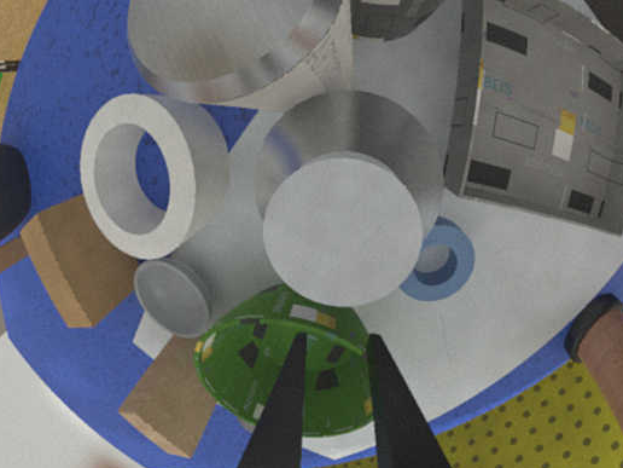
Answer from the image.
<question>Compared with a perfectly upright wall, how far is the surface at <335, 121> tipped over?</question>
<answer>35 deg</answer>
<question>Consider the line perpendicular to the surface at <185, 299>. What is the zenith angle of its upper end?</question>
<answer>0 deg</answer>
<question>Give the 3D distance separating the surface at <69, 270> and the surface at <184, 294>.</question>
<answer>11.1 cm</answer>
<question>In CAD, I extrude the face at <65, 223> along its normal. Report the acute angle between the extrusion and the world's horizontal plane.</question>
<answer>0 deg</answer>
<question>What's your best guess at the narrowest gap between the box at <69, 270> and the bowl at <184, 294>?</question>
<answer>0.5 cm</answer>
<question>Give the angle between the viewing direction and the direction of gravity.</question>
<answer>24 deg</answer>
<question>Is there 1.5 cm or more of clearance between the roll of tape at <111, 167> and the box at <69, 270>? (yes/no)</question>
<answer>yes</answer>
